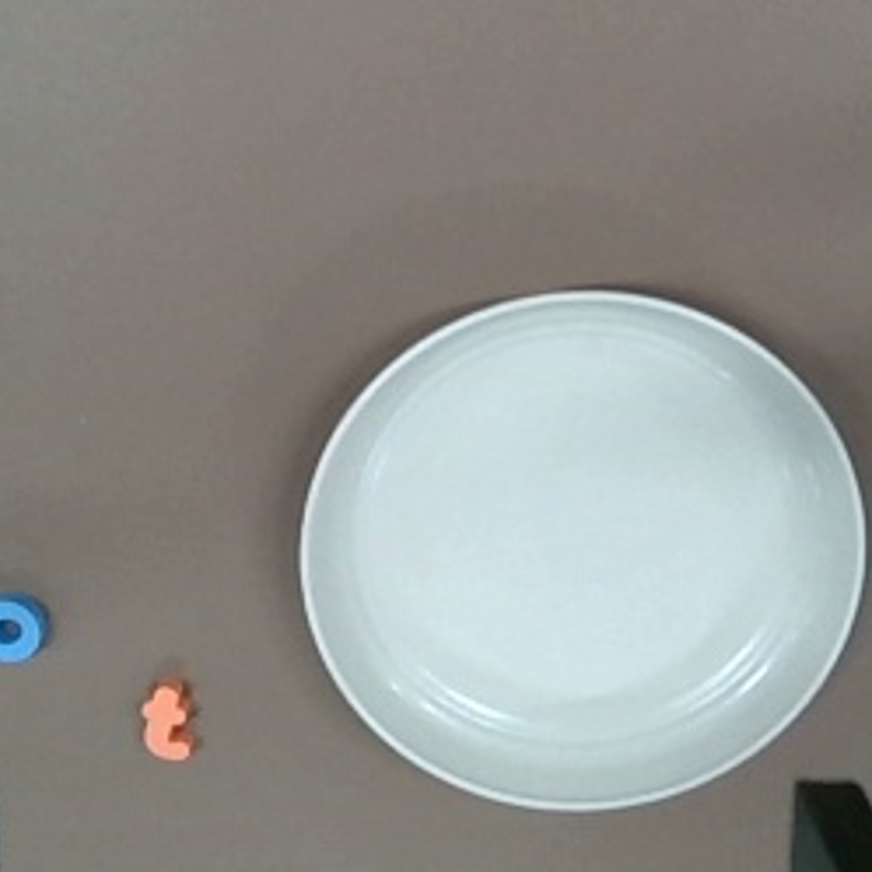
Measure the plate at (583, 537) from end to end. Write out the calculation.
Physical size ≈ 19.7 cm
Endpoints: (302, 549), (863, 549)
Size in pixels = 863 - 302 = 561 px
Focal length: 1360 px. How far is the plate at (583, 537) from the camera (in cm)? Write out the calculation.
Depth = focal length × physical size / size in pixels = 1360 × 19.7 / 561 = 47.8 cm
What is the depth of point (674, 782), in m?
0.501
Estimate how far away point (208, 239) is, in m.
0.469
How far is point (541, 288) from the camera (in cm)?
47.4
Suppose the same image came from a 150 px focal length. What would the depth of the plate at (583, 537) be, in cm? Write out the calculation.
Depth = focal length × physical size / size in pixels = 150 × 19.7 / 561 = 5.3 cm
